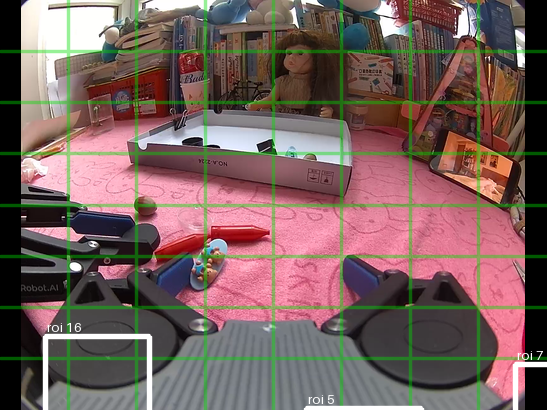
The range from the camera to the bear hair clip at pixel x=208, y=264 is 15 centimeters.
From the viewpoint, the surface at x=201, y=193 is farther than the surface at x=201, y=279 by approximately 10 centimeters.
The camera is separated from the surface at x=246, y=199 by 24 centimeters.
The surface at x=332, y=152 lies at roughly 36 centimeters from the camera.
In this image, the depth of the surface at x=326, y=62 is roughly 40 centimeters.
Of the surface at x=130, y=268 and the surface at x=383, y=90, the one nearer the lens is the surface at x=130, y=268.
